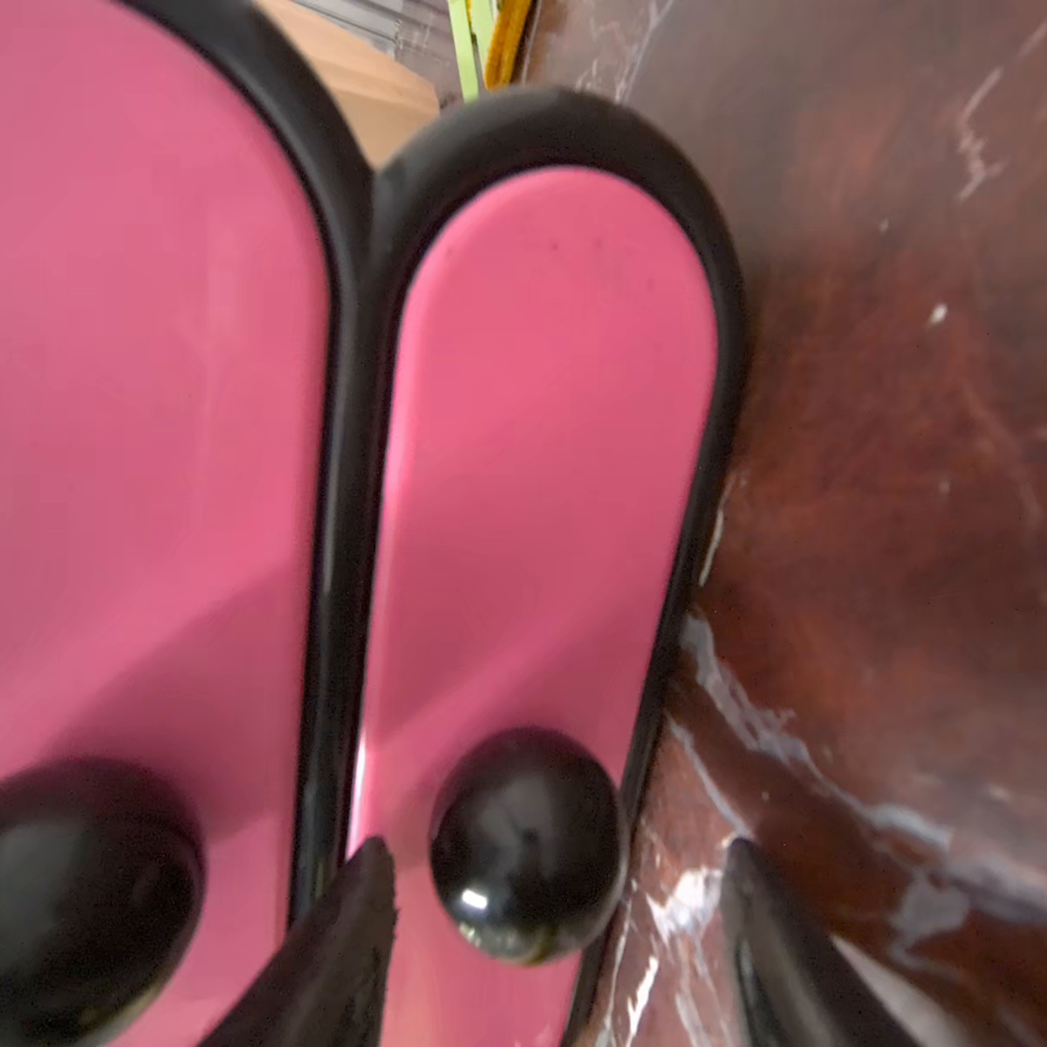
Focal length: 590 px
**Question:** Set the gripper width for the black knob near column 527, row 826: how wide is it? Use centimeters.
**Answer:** 2.9

